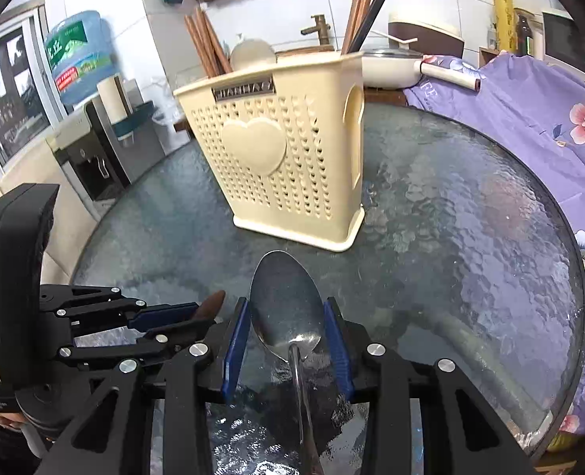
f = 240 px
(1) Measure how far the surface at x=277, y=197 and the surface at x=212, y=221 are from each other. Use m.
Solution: 0.115
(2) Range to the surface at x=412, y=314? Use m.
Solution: 0.160
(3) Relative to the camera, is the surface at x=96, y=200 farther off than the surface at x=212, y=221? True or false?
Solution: true
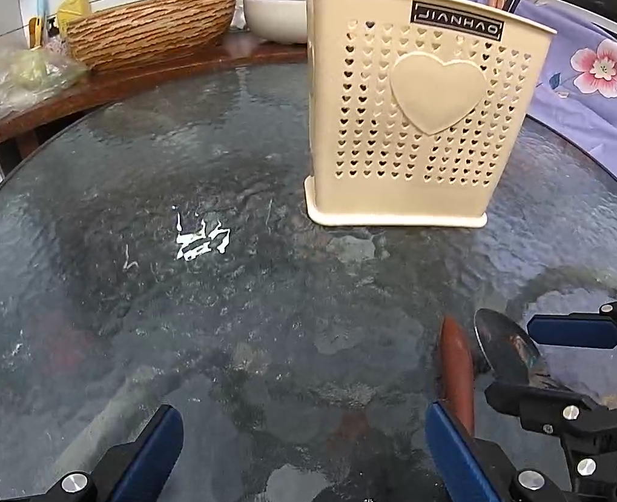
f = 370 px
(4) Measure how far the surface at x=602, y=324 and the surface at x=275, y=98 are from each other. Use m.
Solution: 0.431
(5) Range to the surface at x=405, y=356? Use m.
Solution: 0.176
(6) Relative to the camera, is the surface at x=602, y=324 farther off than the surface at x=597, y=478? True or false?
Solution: true
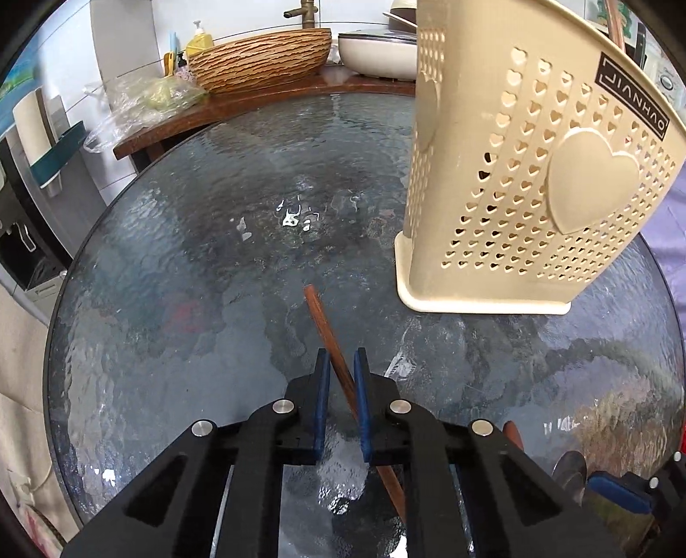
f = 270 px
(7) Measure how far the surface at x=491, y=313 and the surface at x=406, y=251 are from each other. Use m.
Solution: 0.066
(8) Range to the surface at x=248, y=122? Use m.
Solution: 0.348
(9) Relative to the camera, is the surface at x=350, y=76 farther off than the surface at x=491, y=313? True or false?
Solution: true
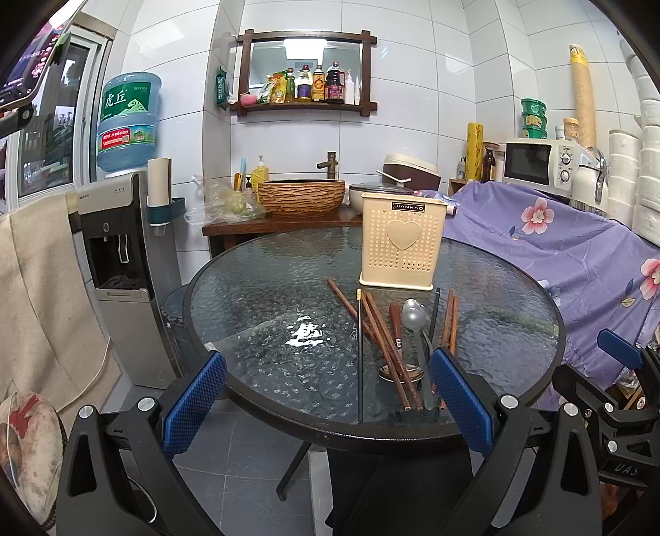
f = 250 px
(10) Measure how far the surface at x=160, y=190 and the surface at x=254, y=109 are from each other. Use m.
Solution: 0.735
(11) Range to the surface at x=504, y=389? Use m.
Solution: 0.210
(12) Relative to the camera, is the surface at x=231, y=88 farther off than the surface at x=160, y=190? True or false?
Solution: true
